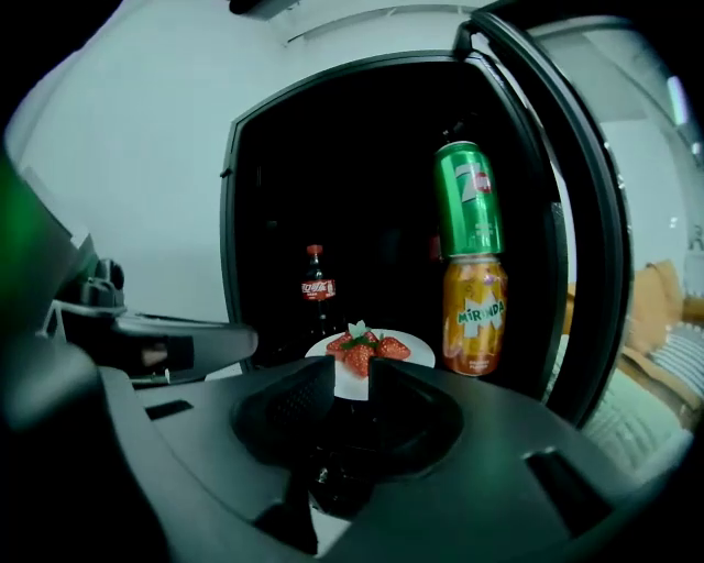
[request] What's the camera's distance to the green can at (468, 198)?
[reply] around 11.9 cm
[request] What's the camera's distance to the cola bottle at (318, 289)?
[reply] around 26.7 cm
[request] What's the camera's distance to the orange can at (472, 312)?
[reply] around 12.4 cm
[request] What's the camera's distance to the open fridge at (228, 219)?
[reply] around 17.7 cm
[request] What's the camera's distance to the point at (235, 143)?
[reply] around 16.7 cm
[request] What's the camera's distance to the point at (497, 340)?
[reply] around 11.6 cm
